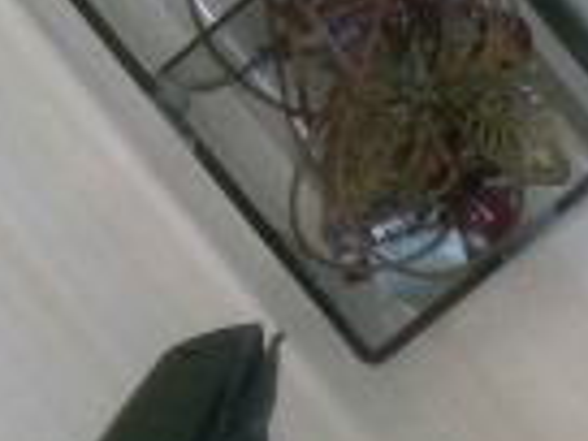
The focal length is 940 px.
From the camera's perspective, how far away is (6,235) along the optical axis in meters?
0.196

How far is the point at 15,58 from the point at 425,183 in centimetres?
9.1

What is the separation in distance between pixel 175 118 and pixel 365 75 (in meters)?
0.043

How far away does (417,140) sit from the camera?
0.531 ft

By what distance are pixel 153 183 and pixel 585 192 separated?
84 millimetres

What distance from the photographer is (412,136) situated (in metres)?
0.163

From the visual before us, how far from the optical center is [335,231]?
167 mm

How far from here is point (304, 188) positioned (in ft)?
0.610

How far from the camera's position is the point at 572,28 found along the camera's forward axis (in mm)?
179

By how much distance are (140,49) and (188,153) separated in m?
0.023

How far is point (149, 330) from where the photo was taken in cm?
18.9

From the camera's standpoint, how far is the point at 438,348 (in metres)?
0.178

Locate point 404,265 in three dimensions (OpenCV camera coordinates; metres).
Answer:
(0.018, 0.007, 0.151)

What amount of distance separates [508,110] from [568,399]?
58mm

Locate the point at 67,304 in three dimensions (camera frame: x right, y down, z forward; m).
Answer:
(-0.044, 0.017, 0.192)

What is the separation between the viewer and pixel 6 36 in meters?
0.201

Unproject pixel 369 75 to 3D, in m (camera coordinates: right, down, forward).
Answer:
(0.014, -0.025, 0.169)
